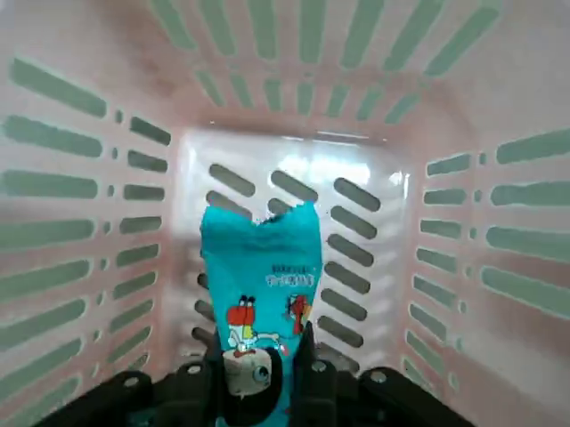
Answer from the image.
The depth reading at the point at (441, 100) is 156 mm.
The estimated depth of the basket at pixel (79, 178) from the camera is 133 mm.
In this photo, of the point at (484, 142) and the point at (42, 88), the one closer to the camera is the point at (42, 88).
